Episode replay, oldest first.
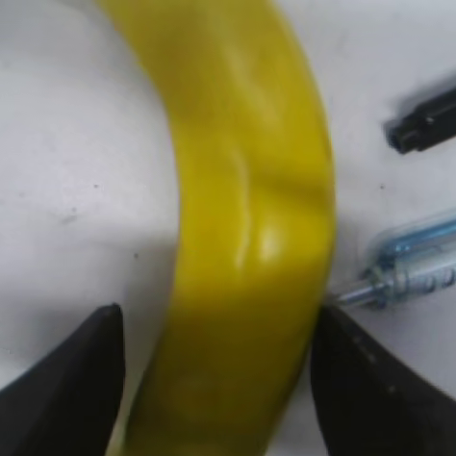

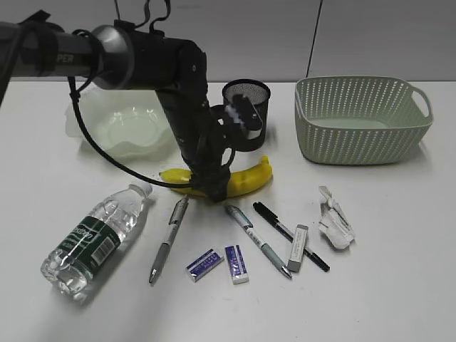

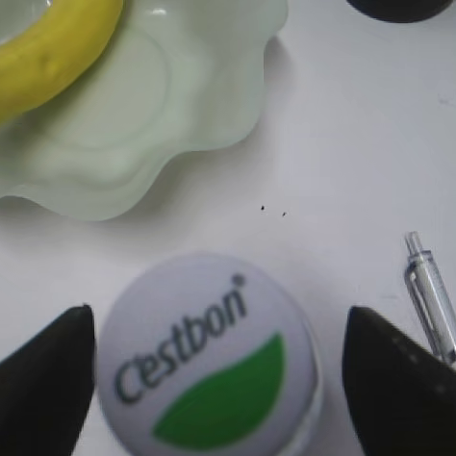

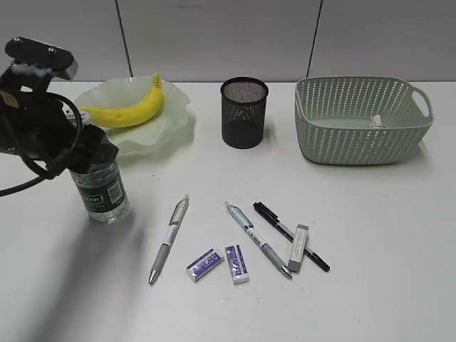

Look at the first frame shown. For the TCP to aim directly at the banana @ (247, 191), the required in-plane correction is 0.6 cm right and 4.4 cm up.
